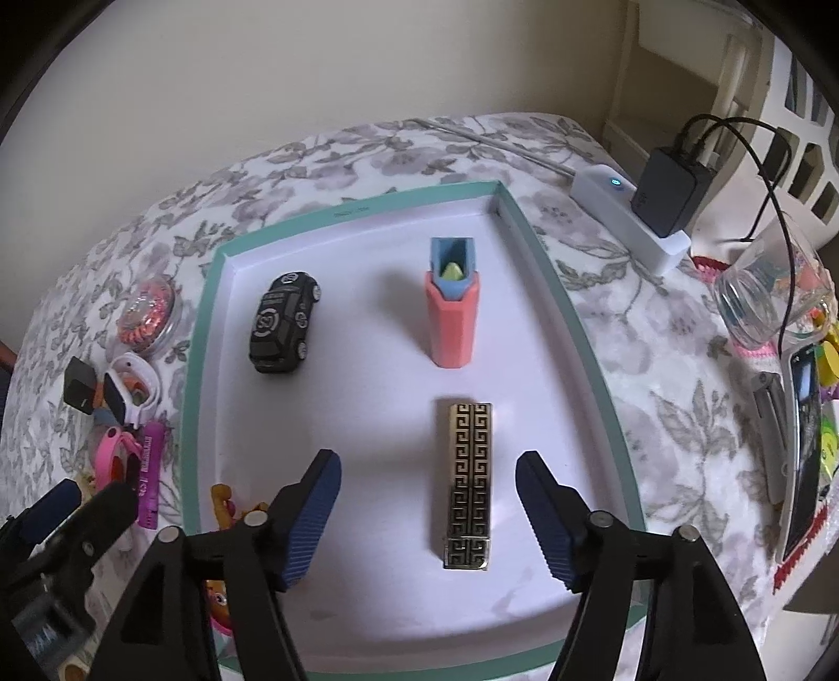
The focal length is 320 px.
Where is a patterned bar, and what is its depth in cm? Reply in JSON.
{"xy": [470, 421], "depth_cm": 15.2}
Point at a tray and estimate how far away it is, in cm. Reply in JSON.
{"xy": [377, 608], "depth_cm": 13.1}
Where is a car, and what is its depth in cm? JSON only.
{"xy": [283, 315], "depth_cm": 17.4}
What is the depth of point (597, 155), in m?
0.285
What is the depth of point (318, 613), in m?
0.130
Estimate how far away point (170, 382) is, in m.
0.198
